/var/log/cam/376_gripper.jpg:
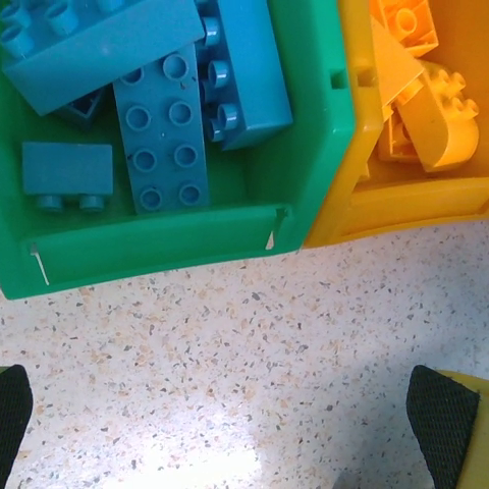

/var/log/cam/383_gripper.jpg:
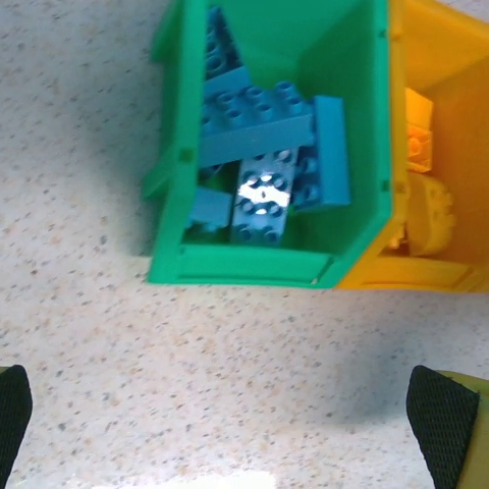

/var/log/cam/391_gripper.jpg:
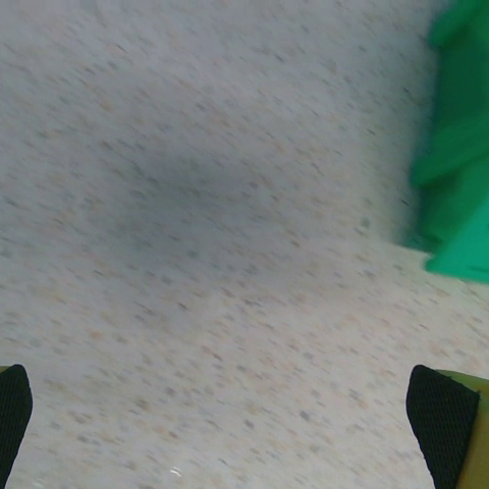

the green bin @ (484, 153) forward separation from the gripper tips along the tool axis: 0.100 m
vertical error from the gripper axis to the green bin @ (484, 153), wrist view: Up by 0.032 m
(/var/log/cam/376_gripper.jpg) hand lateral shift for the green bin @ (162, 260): Left by 0.023 m
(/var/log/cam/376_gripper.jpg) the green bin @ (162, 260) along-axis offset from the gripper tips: 0.067 m
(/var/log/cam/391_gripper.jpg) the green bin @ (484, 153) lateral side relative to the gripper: Right
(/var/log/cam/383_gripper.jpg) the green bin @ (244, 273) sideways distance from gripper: Right by 0.014 m
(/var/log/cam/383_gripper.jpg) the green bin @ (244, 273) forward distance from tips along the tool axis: 0.127 m
